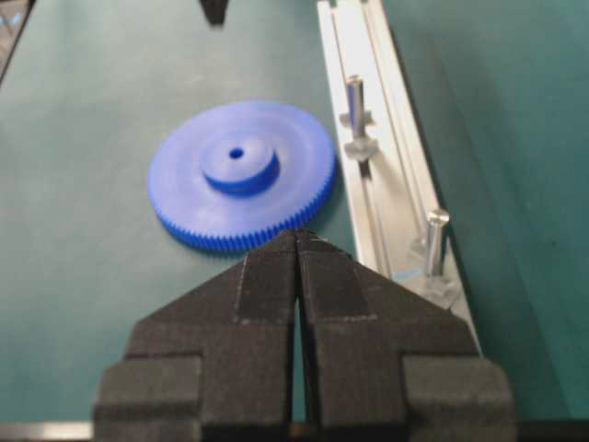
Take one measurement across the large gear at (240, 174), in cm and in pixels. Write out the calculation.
Real size ~ 14.3 cm
Opposite edges: (156, 213), (328, 134)
Size in pixels = sqrt((328 - 156)**2 + (213 - 134)**2) = 189 px
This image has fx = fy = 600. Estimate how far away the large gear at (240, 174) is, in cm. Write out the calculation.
Depth = focal length * real size / size in pixels = 600 * 14.3 / 189 = 45.4 cm
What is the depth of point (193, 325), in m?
0.09
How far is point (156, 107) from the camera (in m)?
0.54
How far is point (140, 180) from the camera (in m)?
0.48
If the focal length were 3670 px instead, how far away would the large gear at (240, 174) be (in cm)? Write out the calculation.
Depth = focal length * real size / size in pixels = 3670 * 14.3 / 189 = 277.7 cm
